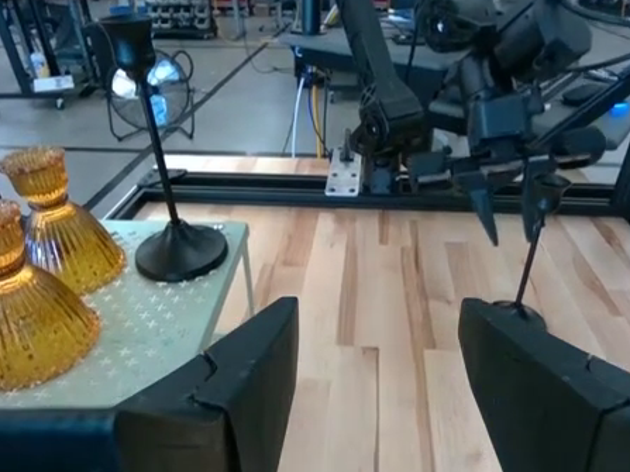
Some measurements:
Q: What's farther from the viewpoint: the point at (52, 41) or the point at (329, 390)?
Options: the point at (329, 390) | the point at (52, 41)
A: the point at (52, 41)
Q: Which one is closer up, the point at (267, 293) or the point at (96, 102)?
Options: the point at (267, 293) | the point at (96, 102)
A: the point at (267, 293)
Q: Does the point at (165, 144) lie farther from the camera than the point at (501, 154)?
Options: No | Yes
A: Yes
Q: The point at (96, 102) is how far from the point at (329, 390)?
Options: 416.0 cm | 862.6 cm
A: 416.0 cm
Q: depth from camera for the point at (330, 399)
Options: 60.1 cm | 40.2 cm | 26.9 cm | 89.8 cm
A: 40.2 cm
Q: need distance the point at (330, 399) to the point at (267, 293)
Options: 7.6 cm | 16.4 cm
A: 16.4 cm
